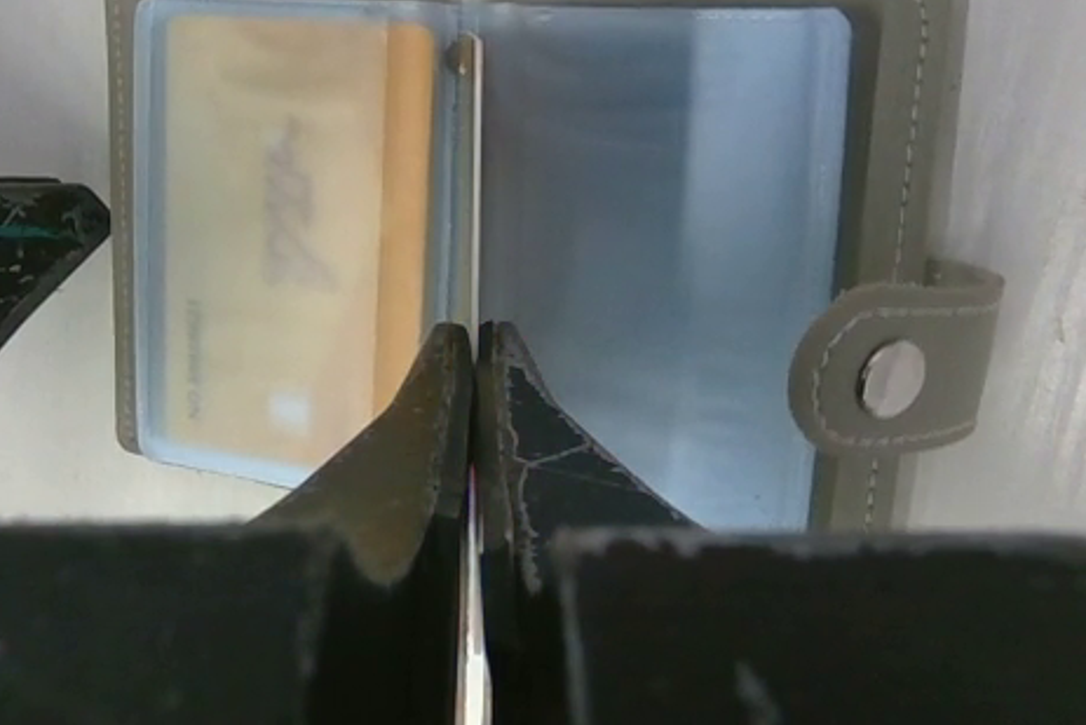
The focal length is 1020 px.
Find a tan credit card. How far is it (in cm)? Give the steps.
Pixel: (301, 95)
Endpoints: (292, 463), (299, 19)
Size in the image = sqrt((299 - 292)**2 + (463 - 19)**2) = 444 px
Physical size ~ 8.7 cm
Depth = focal length * physical size / size in the image = 1020 * 8.7 / 444 = 20.0 cm
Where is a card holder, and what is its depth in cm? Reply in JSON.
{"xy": [611, 158], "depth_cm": 17.3}
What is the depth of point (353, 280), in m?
0.189
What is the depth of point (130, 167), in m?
0.224
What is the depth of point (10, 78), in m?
0.241
